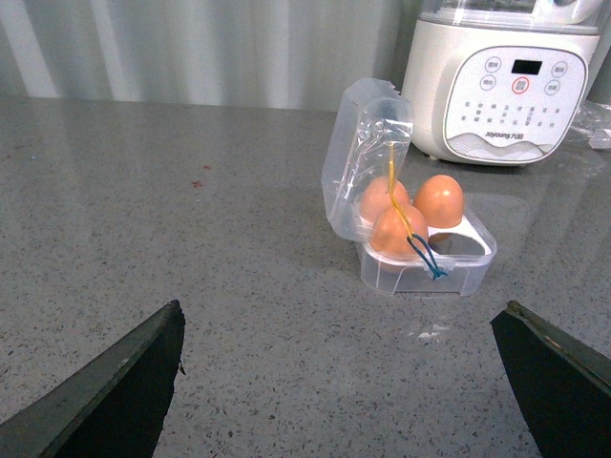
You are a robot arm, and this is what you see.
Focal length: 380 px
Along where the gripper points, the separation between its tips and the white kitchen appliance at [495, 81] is 37.6 centimetres.
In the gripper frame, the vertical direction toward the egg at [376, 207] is down.
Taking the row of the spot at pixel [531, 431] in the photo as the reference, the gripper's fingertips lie above it.
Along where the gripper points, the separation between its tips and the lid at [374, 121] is 14.4 centimetres.
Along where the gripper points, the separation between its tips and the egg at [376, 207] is 16.3 centimetres.
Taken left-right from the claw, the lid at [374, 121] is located 3.1 centimetres right.
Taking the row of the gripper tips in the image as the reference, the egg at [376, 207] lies above it.
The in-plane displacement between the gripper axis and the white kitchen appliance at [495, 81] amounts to 20.5 centimetres right and 0.6 centimetres up.
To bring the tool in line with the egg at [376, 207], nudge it right.
